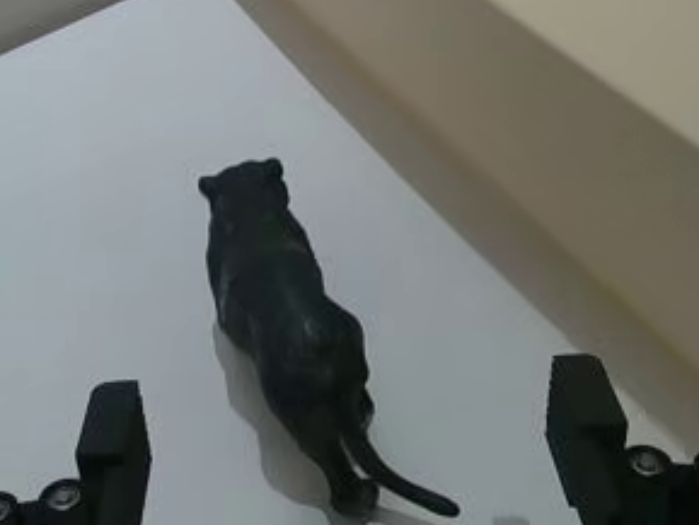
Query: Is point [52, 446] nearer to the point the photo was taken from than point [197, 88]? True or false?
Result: true
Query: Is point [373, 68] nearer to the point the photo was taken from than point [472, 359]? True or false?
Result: false
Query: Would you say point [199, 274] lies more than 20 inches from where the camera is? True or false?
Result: false
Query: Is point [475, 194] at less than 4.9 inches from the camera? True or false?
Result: false
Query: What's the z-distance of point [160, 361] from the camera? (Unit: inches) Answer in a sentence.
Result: It's roughly 10.3 inches from the lens.
